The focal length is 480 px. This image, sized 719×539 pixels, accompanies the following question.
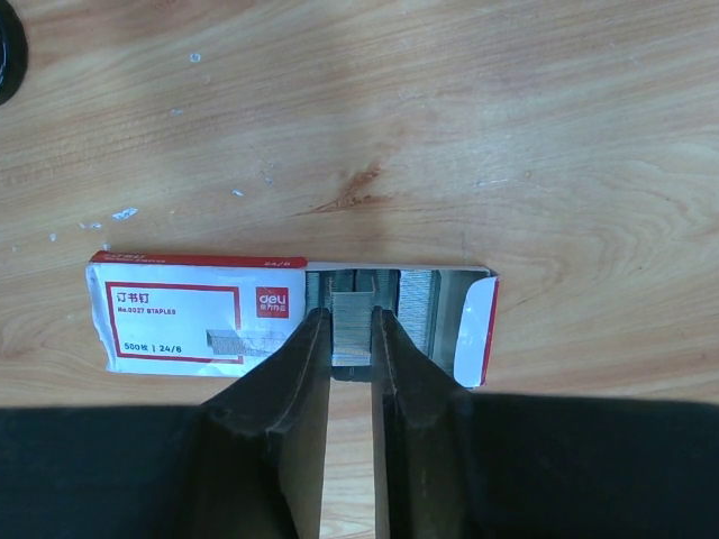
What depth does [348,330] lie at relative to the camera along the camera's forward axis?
0.497 feet

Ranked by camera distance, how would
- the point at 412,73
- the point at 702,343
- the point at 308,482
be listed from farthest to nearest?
the point at 702,343, the point at 412,73, the point at 308,482

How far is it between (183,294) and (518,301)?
0.106 metres

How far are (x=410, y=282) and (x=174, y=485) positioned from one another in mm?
117

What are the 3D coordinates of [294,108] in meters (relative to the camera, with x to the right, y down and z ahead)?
(-0.019, -0.047, 0.140)

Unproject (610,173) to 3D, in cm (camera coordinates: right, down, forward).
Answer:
(7.4, -2.8, 14.3)

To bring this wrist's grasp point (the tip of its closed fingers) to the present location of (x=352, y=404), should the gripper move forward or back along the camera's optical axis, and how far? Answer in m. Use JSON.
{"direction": "forward", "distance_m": 0.022}

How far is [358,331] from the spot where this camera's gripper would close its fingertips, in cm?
1.0

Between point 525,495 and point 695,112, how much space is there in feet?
0.488

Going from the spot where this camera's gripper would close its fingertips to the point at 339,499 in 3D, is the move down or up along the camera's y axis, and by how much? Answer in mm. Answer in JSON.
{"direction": "down", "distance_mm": 71}

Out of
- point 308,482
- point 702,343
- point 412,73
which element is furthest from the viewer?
point 702,343

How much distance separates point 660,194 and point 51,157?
187 millimetres

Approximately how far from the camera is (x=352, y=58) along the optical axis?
13.6 centimetres

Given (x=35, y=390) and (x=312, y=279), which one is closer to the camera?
(x=312, y=279)

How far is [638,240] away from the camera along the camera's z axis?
5.87 inches

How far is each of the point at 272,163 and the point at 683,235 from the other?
0.127 metres

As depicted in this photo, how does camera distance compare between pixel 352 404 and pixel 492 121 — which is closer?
pixel 492 121

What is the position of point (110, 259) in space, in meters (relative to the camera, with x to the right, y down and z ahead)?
(-0.078, -0.003, 0.148)

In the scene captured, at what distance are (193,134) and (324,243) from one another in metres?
0.051

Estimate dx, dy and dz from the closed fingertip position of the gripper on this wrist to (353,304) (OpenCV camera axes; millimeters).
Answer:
(7, -6, 0)

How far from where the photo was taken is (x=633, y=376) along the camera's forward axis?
164 mm

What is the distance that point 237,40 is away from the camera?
13.5cm

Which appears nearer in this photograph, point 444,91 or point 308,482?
point 308,482

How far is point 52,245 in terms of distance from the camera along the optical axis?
15.7 centimetres

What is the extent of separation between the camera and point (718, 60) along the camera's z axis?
133 mm

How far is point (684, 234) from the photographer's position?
14.8 centimetres

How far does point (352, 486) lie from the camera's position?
0.601 ft
